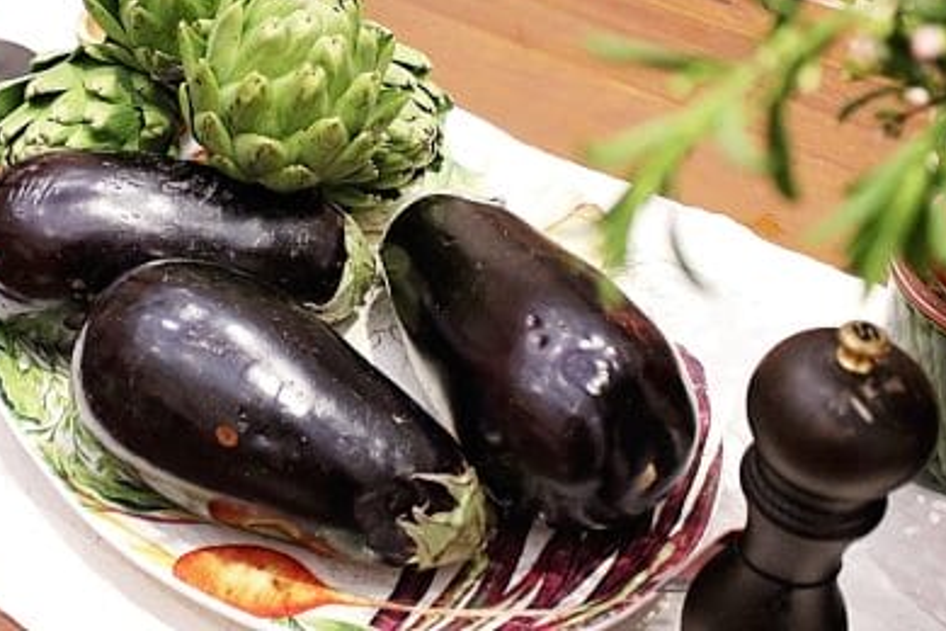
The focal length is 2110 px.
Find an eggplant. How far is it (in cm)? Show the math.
Location: (270, 421)
Edge pixels: (90, 319), (483, 537)
Apparent size = sqrt((483 - 90)^2 + (537 - 319)^2) = 449 px
True size ≈ 17.1 cm
Distance from the camera = focal length * true size / apparent size = 2110 * 17.1 / 449 = 80.4 cm
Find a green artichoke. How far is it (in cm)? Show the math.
Location: (289, 86)
Edge pixels: (190, 25), (379, 144)
Apparent size = sqrt((379 - 190)^2 + (144 - 25)^2) = 223 px
True size ≈ 9.2 cm
Distance from the camera = focal length * true size / apparent size = 2110 * 9.2 / 223 = 87.0 cm
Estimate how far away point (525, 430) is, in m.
0.791
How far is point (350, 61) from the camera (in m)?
0.873
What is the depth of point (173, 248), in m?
0.863
